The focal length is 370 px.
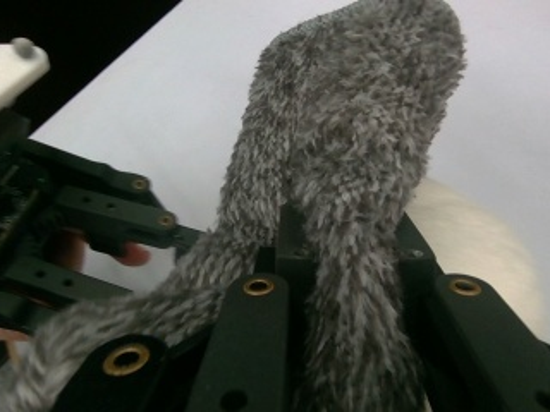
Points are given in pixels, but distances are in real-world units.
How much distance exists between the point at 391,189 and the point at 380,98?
0.023 meters

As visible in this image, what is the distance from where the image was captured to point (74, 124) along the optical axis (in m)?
0.386

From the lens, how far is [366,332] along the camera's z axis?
0.068 m

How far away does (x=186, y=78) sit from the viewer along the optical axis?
0.347m

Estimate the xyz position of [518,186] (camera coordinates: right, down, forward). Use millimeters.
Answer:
(136, -11, 197)

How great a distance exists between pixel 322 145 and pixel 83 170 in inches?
4.94

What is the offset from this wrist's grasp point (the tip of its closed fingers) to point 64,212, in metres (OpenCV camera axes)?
(-0.108, -0.006, 0.055)

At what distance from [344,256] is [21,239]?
0.441 ft

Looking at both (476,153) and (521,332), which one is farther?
(476,153)

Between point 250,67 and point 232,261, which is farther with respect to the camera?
point 250,67

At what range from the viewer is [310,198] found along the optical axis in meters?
0.088

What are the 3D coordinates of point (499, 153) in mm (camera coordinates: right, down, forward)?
(132, -31, 208)

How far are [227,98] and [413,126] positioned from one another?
251 mm

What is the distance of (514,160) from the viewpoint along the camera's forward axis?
0.203 metres

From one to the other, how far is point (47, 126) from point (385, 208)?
424 millimetres

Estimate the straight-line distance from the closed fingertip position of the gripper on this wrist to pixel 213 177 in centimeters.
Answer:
19.2

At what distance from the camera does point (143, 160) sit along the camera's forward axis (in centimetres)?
32.7

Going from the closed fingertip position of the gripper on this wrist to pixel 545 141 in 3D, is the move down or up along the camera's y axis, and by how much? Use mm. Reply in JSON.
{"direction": "up", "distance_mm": 46}

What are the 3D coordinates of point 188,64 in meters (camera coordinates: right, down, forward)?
(-0.080, -0.132, 0.354)

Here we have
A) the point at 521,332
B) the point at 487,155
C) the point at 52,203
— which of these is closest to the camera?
the point at 521,332

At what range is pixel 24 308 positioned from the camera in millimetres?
139

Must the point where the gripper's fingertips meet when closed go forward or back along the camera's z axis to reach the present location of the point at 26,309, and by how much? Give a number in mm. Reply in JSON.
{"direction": "forward", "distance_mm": 28}

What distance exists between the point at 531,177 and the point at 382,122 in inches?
6.38

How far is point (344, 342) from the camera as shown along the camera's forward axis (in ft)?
0.226

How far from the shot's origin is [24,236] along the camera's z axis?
0.501 feet

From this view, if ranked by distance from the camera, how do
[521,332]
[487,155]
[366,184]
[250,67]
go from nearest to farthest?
[521,332], [366,184], [487,155], [250,67]
